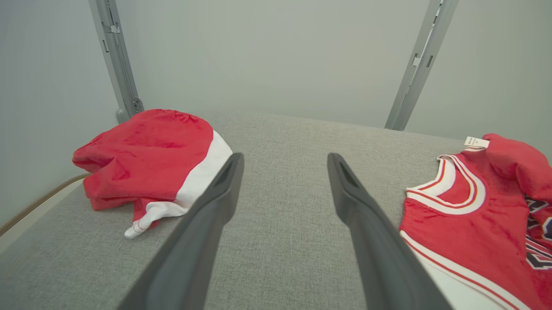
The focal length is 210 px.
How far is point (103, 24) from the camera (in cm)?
59.4
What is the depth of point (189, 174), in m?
0.236
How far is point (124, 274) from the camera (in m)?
0.179
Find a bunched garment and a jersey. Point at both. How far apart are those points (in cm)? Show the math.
Bunched garment: pixel (151, 159), depth ≈ 24.7 cm
Jersey: pixel (465, 215), depth ≈ 23.9 cm
Gap across the image ≈ 37.7 cm
Depth gap = 24.7 - 23.9 = 0.8 cm
Straight-line distance = √(gap across the image² + depth gap²) = √(37.7² + 0.8²) = 37.7 cm
